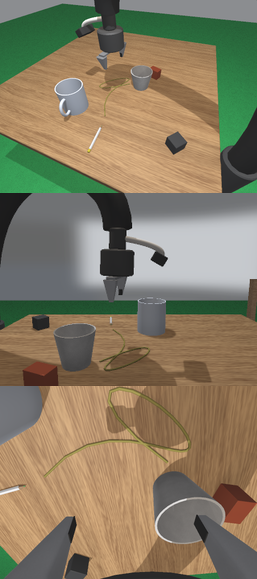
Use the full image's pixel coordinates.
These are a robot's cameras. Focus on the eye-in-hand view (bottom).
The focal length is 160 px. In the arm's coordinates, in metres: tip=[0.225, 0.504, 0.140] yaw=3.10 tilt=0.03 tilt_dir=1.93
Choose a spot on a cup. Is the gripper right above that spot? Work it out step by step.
Cup: pixel (183, 512)
Going straight down, the gripper lands at: (125, 448)
Error right in the picture ≈ 0.094 m
Error up in the picture ≈ -0.102 m
Picture right, in the arm's axes = (cos(yaw), sin(yaw)) = (cos(3.10), sin(3.10)) = (-0.999, 0.042)
Picture up, in the arm's axes = (-sin(yaw), cos(yaw)) = (-0.042, -0.999)
Move = error right * picture right + error up * picture up = 0.094 * (-0.999, 0.042) + (-0.102) * (-0.042, -0.999) = (-0.090, 0.106) m
New position = tip + move = (0.225, 0.504) + (-0.090, 0.106) = (0.135, 0.610) m
Length of the move = sqrt((-0.090)^2 + 0.106^2) = 0.139 m
Lined up (within 0.02 m)? 0.139 >= 0.02, so no
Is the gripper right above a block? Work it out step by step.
Block: pixel (234, 502)
Going straight down, the gripper lands at: (125, 448)
Error right in the picture ≈ 0.161 m
Error up in the picture ≈ -0.076 m
Picture right, in the arm's axes = (cos(yaw), sin(yaw)) = (cos(3.10), sin(3.10)) = (-0.999, 0.042)
Picture up, in the arm's axes = (-sin(yaw), cos(yaw)) = (-0.042, -0.999)
Move = error right * picture right + error up * picture up = 0.161 * (-0.999, 0.042) + (-0.076) * (-0.042, -0.999) = (-0.158, 0.083) m
New position = tip + move = (0.225, 0.504) + (-0.158, 0.083) = (0.067, 0.587) m
Length of the move = sqrt((-0.158)^2 + 0.083^2) = 0.178 m
Lined up (within 0.02 m)? 0.178 >= 0.02, so no
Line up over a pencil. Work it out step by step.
Pencil: pixel (0, 493)
Going straight down, the gripper lands at: (125, 448)
Error right in the picture ≈ -0.218 m
Error up in the picture ≈ -0.071 m
Picture right, in the arm's axes = (cos(yaw), sin(yaw)) = (cos(3.10), sin(3.10)) = (-0.999, 0.042)
Picture up, in the arm's axes = (-sin(yaw), cos(yaw)) = (-0.042, -0.999)
Move = error right * picture right + error up * picture up = -0.218 * (-0.999, 0.042) + (-0.071) * (-0.042, -0.999) = (0.221, 0.062) m
New position = tip + move = (0.225, 0.504) + (0.221, 0.062) = (0.446, 0.566) m
Length of the move = sqrt(0.221^2 + 0.062^2) = 0.230 m
Lined up already (within 0.02 m)? 0.230 >= 0.02, so no
